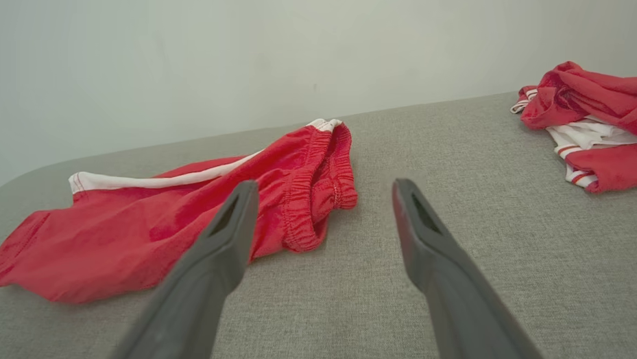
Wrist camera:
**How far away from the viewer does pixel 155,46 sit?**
622 millimetres, roughly.

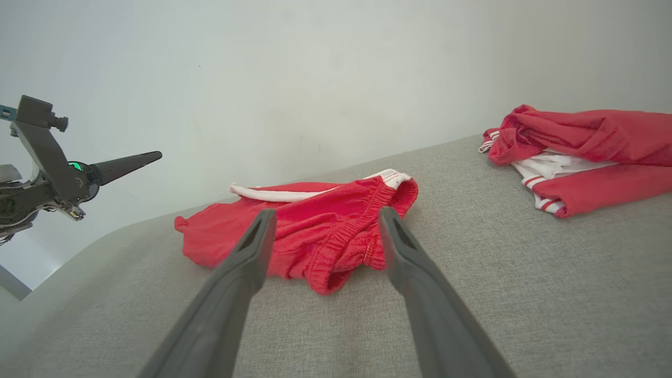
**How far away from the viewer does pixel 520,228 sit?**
210 millimetres, roughly.

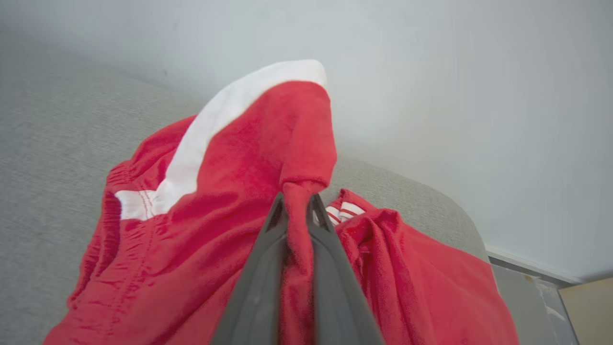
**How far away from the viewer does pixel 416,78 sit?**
357 millimetres, roughly.

